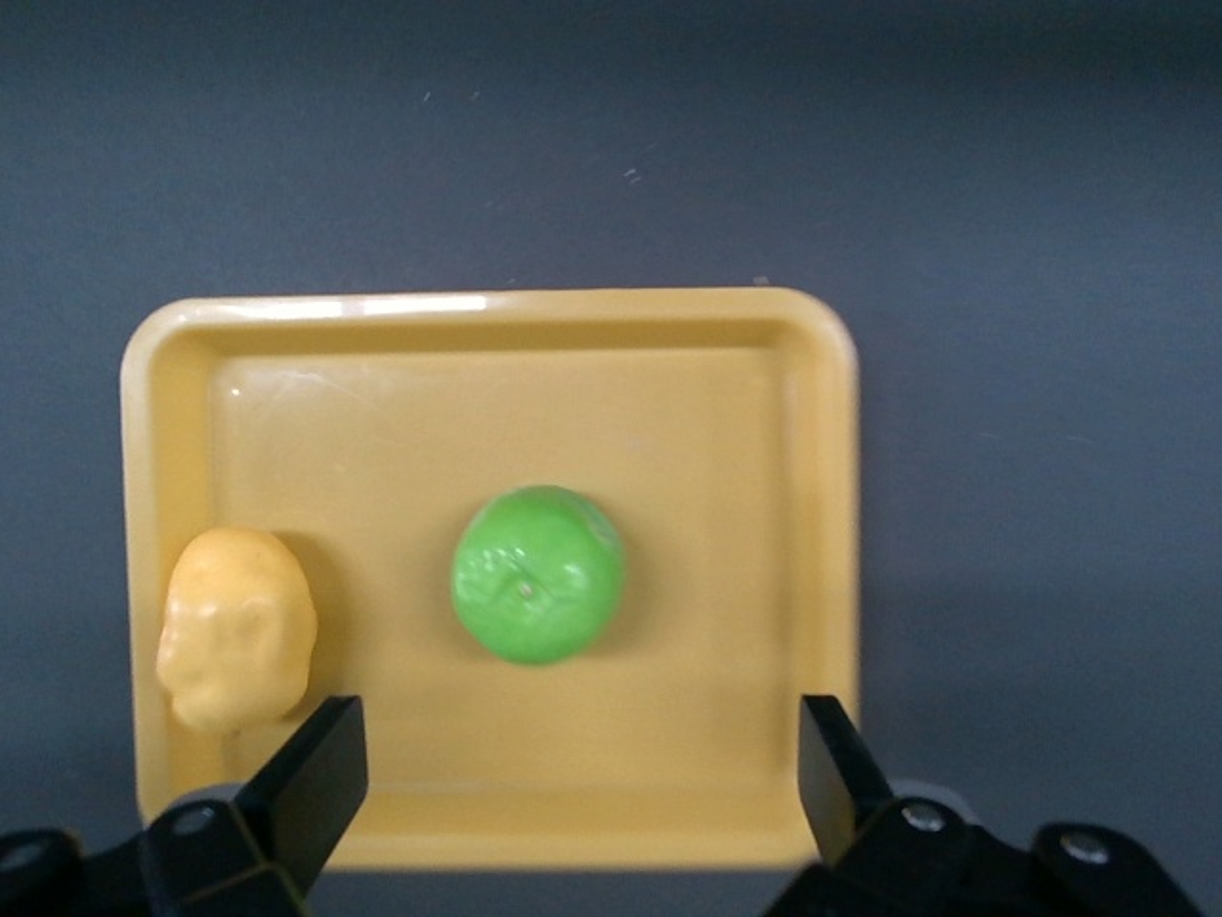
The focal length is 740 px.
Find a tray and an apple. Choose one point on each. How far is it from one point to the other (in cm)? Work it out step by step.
Tray: pixel (688, 423), depth ≈ 35.7 cm
Apple: pixel (539, 575), depth ≈ 30.2 cm
Offset across the image ≈ 9.3 cm
Depth offset = 35.7 - 30.2 = 5.5 cm
Distance = √(offset across the image² + depth offset²) = √(9.3² + 5.5²) = 10.8 cm
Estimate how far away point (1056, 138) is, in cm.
35.3
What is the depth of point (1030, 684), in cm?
36.1
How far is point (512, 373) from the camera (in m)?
0.36
